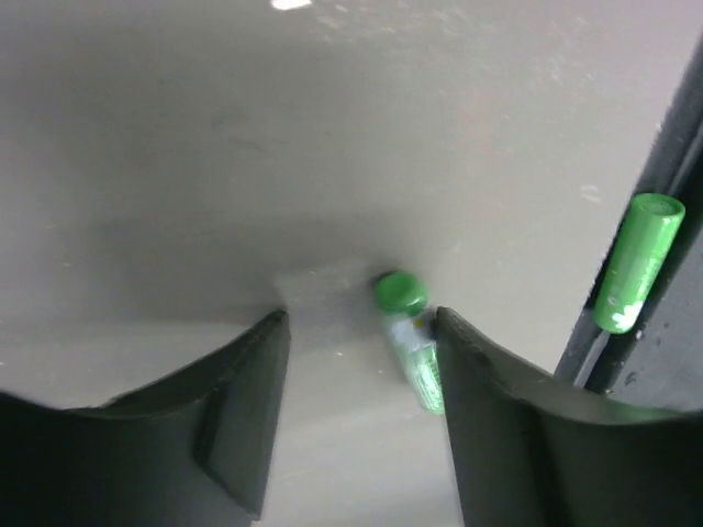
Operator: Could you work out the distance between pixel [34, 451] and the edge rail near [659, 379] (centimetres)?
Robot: 28.6cm.
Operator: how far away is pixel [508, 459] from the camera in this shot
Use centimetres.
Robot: 7.3cm.
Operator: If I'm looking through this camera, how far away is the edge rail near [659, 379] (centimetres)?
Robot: 23.9cm.
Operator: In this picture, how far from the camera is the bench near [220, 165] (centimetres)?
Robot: 11.4cm.
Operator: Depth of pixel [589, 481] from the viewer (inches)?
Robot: 2.1in.
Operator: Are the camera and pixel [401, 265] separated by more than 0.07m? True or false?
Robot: True.
